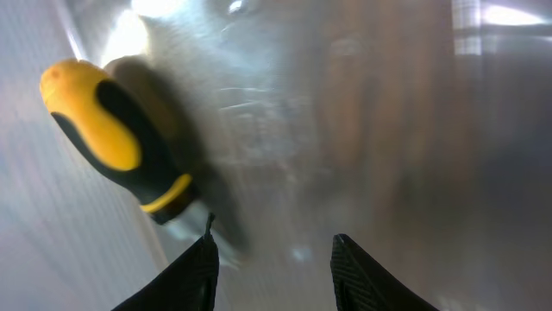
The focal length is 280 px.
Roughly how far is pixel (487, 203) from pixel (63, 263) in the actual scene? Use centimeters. roughly 24.6 centimeters
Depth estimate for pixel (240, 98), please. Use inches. roughly 5.1 inches
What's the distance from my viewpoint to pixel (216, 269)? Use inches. roughly 3.8 inches
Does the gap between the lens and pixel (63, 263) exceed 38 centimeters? nope
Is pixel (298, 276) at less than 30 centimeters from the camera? yep
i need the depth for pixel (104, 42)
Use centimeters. roughly 12.9 centimeters
